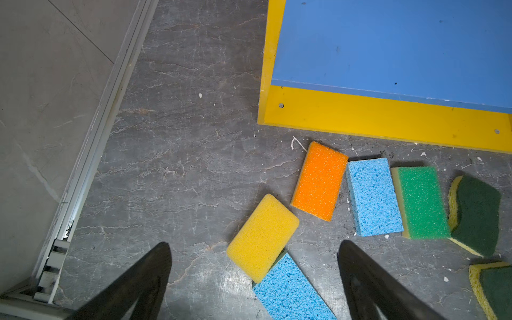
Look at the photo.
If the thick yellow sponge at (256, 246) and the bright green sponge at (415, 180) swapped places, which one would move leftward in the picture, the thick yellow sponge at (256, 246) or the bright green sponge at (415, 180)? The bright green sponge
Taking x as the pixel column, increasing rightward, which object would argmax over x return: the thick yellow sponge at (256, 246) or the bright green sponge at (415, 180)? The bright green sponge
In OpenGL-style texture coordinates with v = 0 at the bottom of the image, which has the smaller v, the orange sponge at (317, 189) or the thick yellow sponge at (256, 246)? The thick yellow sponge
In a NumPy image array indexed as img[row, col] with row 0 at the top, is the row index of the orange sponge at (317, 189) larger than that of the thick yellow sponge at (256, 246)? No
